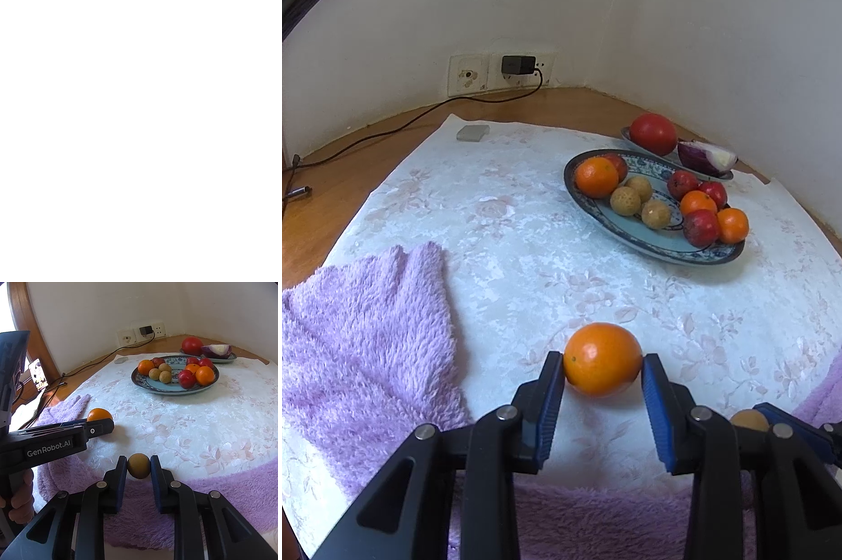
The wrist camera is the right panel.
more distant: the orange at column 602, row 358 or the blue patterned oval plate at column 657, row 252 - The blue patterned oval plate
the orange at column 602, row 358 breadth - 3.2 cm
